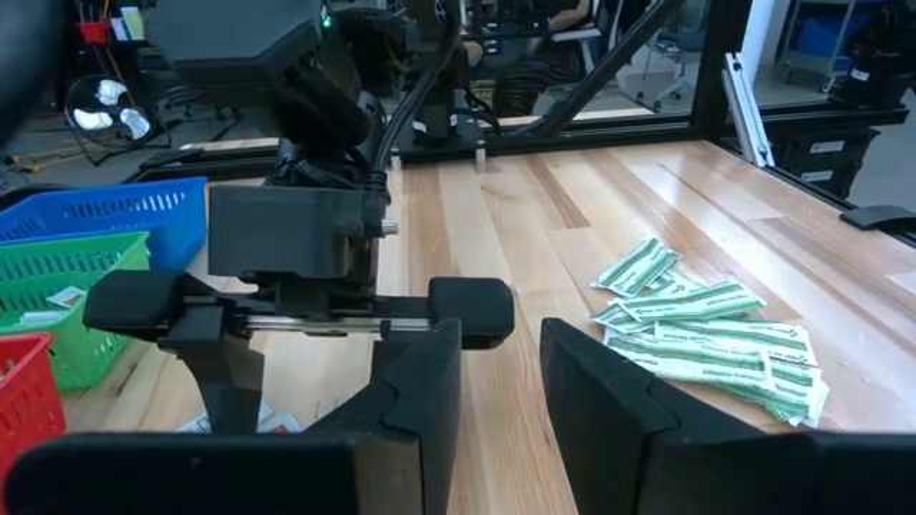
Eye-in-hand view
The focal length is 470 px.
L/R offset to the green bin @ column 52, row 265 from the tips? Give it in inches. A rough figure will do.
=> From here, 12 inches to the left.
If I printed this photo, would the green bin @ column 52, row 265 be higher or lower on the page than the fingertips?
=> The green bin @ column 52, row 265 is higher in the photo.
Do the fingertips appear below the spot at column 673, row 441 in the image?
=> No.
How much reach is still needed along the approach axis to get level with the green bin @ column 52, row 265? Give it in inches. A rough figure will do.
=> About 9 inches, forward only.
